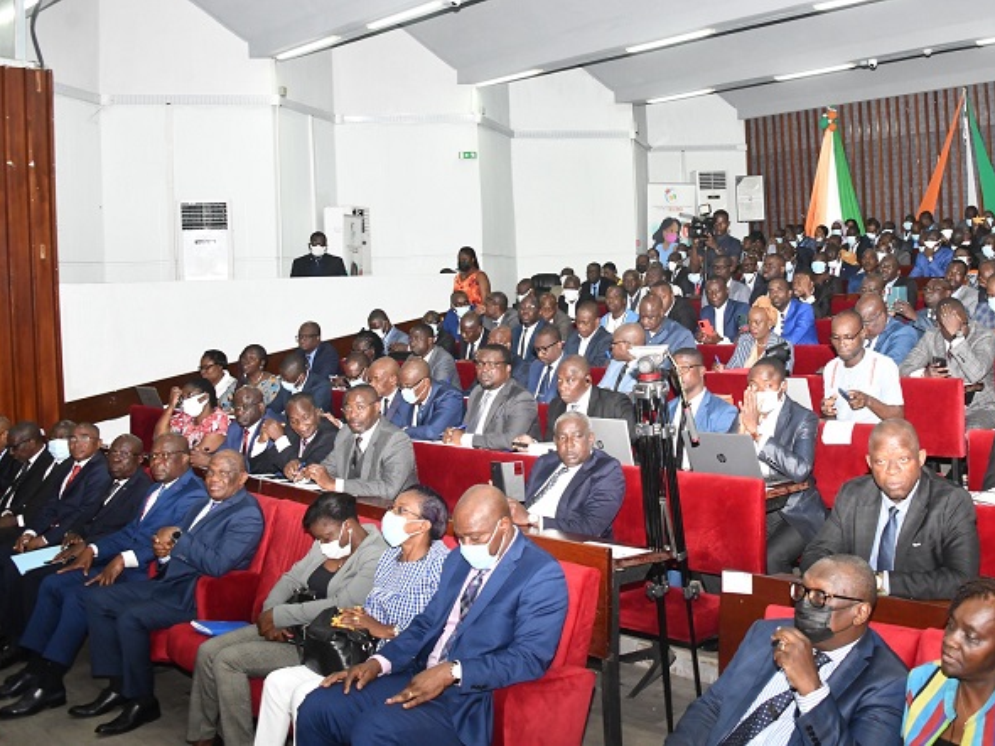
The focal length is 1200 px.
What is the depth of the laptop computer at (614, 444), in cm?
560.9
